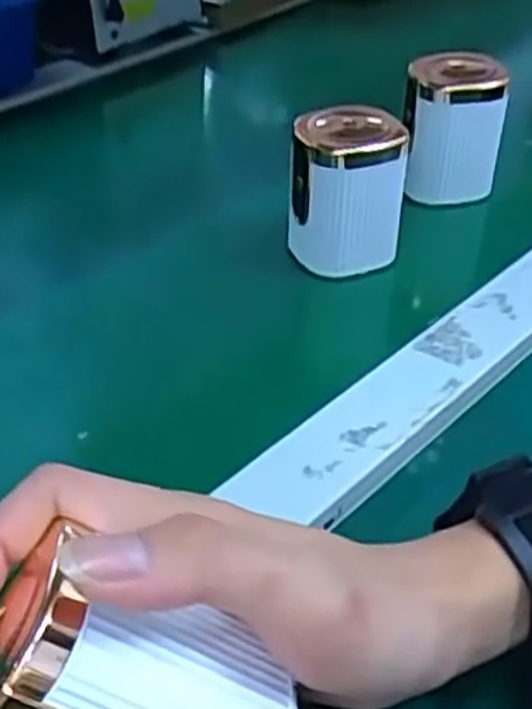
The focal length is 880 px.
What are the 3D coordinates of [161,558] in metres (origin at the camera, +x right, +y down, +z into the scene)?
(-0.023, 0.045, 0.191)

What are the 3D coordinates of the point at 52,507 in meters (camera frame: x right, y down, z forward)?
(-0.056, 0.040, 0.225)

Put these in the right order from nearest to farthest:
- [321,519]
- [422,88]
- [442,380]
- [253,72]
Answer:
[321,519] < [442,380] < [422,88] < [253,72]

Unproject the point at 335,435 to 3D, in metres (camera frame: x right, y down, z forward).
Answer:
(0.029, 0.034, 0.368)

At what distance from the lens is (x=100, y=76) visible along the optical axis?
741mm

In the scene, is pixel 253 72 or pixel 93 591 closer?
pixel 93 591

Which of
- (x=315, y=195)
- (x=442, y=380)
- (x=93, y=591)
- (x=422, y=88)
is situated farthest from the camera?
(x=422, y=88)

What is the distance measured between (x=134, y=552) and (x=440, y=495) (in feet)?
0.615

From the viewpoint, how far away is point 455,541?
0.255 meters

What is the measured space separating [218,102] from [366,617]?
725 millimetres

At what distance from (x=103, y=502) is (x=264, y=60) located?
0.701 m

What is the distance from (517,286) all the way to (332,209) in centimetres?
10.2

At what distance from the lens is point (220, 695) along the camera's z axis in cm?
20.7

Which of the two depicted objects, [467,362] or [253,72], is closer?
[467,362]

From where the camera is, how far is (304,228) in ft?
1.561

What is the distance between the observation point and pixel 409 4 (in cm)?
91.0

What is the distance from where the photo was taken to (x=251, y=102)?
2.906 feet

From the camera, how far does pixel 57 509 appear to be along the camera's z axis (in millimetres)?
225

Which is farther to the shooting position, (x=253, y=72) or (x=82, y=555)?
(x=253, y=72)

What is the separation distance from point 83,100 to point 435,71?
0.337 m

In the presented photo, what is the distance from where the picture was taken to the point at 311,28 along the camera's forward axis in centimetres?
84.5

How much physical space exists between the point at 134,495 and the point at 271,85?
70.2 centimetres

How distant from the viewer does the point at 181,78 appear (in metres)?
0.772
